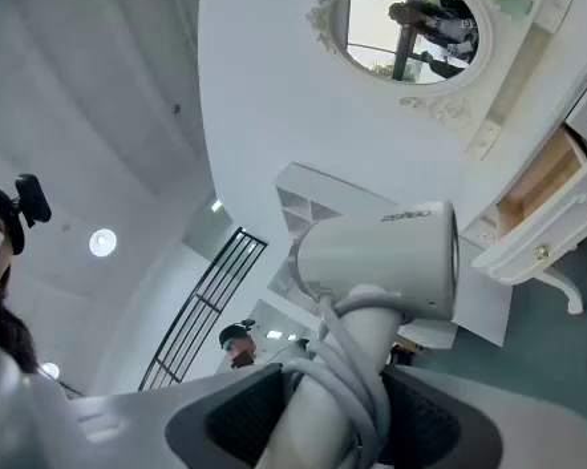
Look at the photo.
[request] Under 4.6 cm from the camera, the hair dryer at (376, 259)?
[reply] No.
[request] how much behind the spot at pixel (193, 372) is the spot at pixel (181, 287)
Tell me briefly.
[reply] Approximately 91.8 cm.
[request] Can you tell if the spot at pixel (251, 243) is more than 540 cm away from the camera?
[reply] No.
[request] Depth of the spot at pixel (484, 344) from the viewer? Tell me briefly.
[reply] 85.8 cm from the camera.
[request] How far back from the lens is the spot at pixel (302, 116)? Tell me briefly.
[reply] Looks like 113.1 cm.
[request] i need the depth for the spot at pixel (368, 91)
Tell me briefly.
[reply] Close to 77.5 cm.
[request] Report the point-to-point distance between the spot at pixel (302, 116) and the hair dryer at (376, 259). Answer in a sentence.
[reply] It comes to 126.1 cm.
